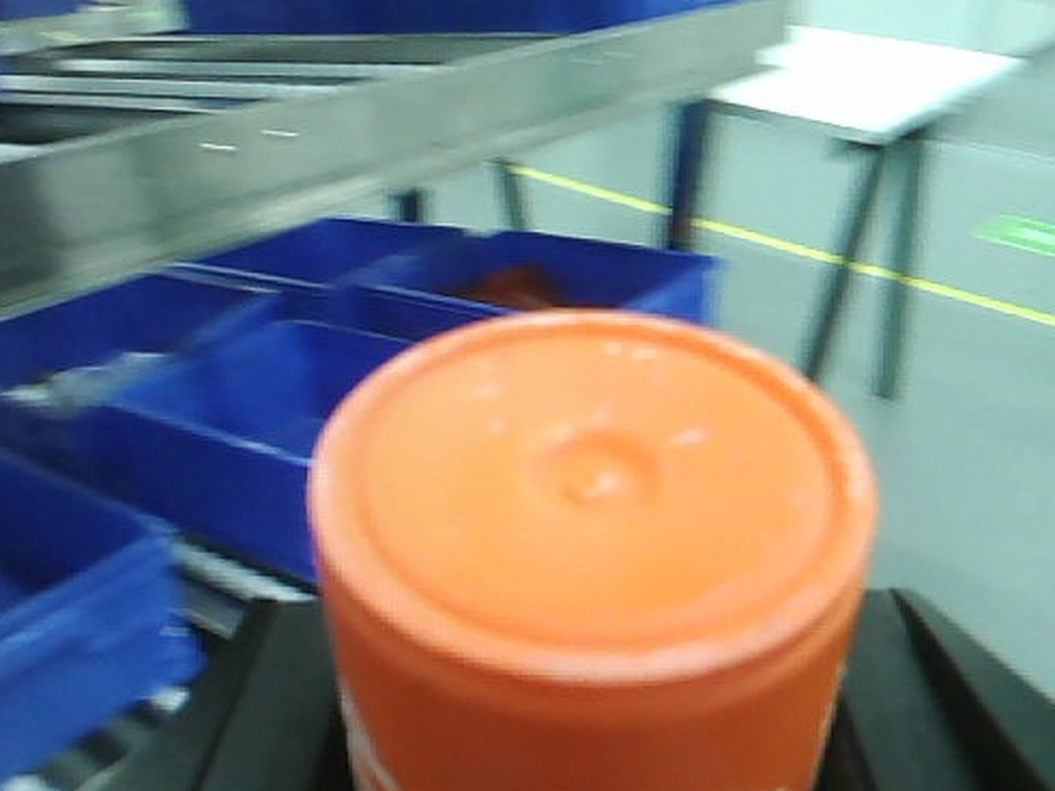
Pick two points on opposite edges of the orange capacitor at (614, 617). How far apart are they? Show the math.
Physical size: about 4.1 cm
Opposite edges: (327, 617), (856, 617)
Size in the image = 856 - 327 = 529 px
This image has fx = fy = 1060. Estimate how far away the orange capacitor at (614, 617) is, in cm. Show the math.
Depth = focal length * physical size / size in the image = 1060 * 4.1 / 529 = 8.2 cm
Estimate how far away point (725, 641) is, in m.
0.074
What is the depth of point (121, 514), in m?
1.131
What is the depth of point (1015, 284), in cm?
299.6
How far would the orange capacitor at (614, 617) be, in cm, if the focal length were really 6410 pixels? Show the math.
Depth = focal length * physical size / size in the image = 6410 * 4.1 / 529 = 49.7 cm
